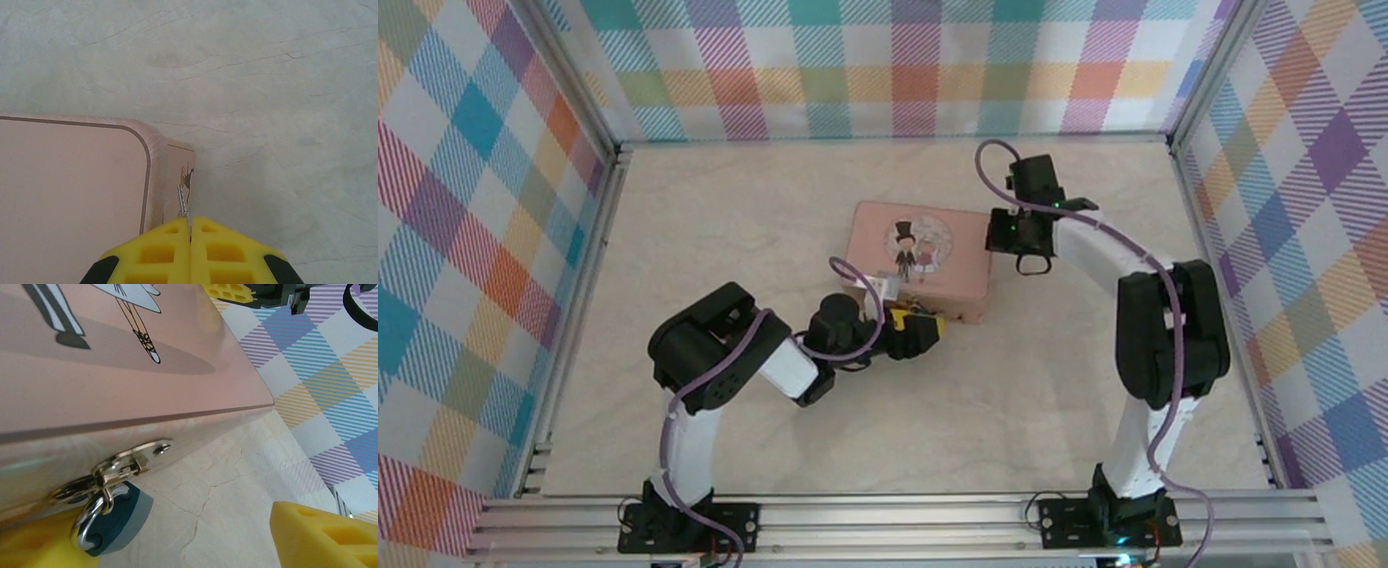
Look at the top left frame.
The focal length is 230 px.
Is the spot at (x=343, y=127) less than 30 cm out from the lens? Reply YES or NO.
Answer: YES
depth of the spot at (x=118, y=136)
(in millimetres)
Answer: 105 mm
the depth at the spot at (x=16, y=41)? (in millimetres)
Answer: 217 mm
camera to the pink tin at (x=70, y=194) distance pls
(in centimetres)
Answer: 11.3 cm
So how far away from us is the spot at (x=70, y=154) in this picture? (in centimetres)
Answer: 11.5 cm
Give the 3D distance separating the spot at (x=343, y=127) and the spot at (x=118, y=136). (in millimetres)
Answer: 139 mm
